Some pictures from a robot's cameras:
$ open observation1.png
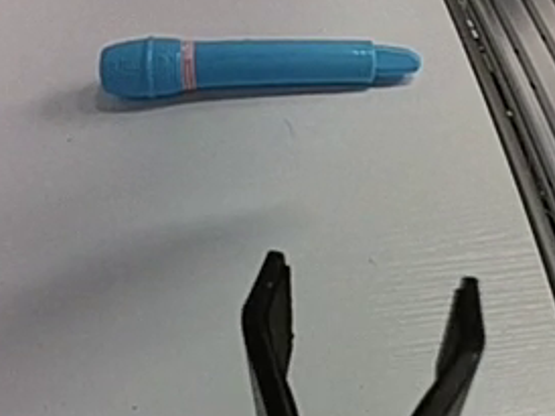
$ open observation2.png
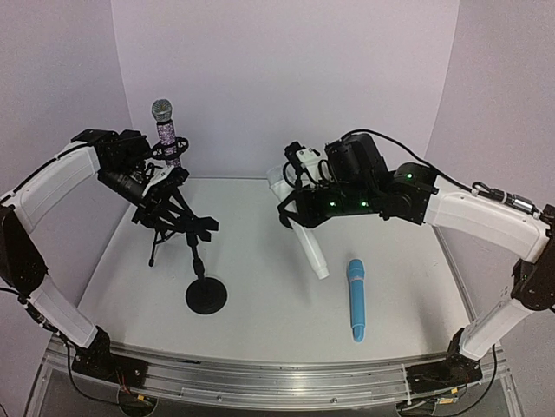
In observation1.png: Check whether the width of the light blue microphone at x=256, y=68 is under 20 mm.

No

